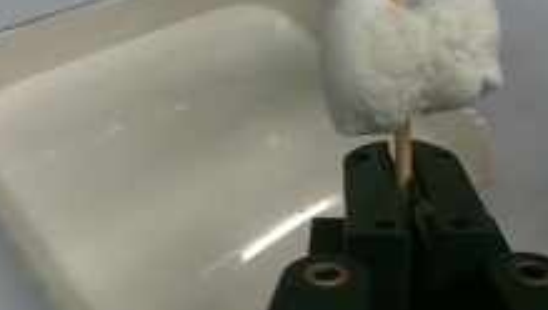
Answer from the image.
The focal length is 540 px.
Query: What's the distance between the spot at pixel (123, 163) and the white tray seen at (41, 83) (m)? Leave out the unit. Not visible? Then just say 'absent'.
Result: 0.049
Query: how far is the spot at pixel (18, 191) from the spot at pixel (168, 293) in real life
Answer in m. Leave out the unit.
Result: 0.060
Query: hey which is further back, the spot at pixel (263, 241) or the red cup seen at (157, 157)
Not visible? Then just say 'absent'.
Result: absent
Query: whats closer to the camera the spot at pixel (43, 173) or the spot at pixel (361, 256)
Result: spot at pixel (361, 256)
